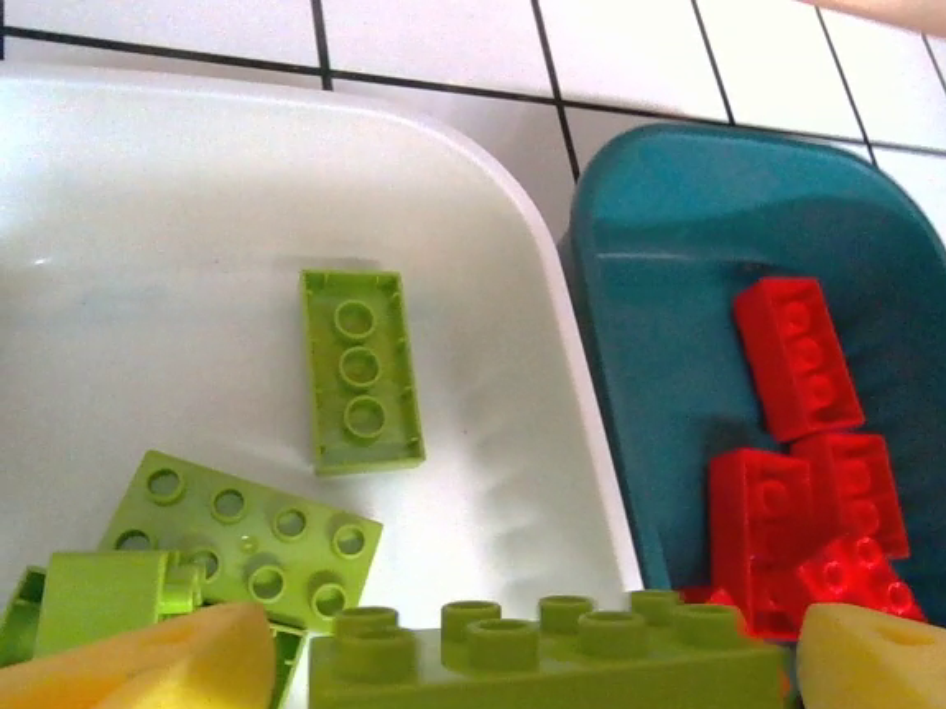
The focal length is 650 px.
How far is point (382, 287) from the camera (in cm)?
20.9
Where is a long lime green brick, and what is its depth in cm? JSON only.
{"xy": [553, 691], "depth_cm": 8.1}
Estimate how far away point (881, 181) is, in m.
0.246
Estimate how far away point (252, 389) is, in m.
0.195
